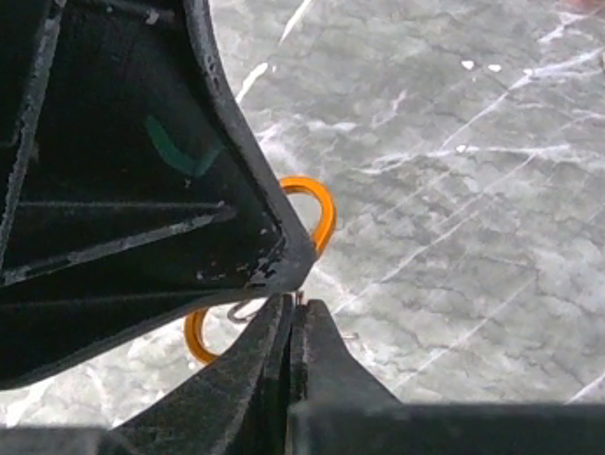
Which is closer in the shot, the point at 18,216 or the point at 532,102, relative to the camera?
the point at 18,216

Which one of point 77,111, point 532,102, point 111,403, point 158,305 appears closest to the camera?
point 77,111

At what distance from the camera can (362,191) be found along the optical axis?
262 millimetres

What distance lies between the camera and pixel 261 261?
0.482ft

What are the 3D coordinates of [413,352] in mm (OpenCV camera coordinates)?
(40, 45, 249)

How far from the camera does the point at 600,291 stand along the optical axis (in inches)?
9.90

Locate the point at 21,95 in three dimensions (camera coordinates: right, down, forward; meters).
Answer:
(-0.028, -0.013, 0.069)

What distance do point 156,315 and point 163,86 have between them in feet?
0.17

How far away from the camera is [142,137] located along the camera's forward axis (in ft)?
0.35

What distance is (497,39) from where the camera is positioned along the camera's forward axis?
27.4 centimetres

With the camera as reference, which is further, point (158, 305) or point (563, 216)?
point (563, 216)

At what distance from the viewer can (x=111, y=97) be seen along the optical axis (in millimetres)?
96

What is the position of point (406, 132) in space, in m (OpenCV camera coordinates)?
(0.041, -0.037, 0.267)

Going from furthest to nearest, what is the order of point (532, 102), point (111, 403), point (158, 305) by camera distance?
1. point (532, 102)
2. point (111, 403)
3. point (158, 305)

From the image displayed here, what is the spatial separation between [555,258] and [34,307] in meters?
0.20

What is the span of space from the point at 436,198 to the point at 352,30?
0.251 feet

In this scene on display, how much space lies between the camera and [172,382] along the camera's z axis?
0.816ft

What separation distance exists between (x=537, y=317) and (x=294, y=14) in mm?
152

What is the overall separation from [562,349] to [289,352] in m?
0.16

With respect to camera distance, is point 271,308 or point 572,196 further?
point 572,196

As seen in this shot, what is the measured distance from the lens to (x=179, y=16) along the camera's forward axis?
0.282 feet

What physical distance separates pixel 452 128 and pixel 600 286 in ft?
0.27

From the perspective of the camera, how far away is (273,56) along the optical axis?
0.903 feet
